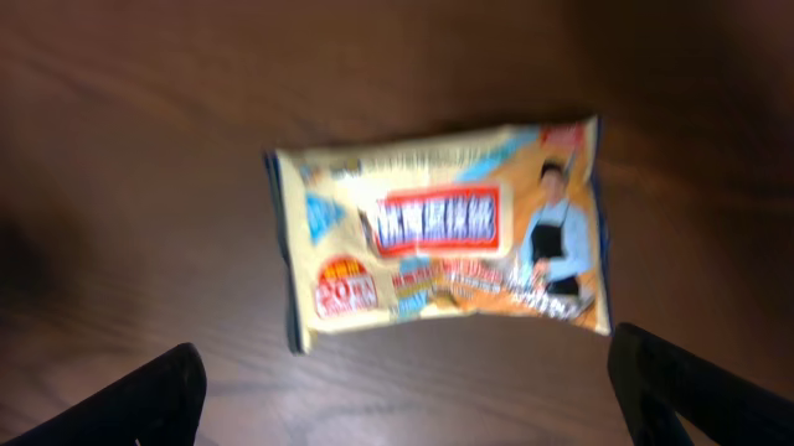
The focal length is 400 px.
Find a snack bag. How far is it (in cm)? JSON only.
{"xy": [439, 227], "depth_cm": 25.0}
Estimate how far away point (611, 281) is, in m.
0.280
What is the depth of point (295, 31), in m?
0.287
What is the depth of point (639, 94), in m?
0.275
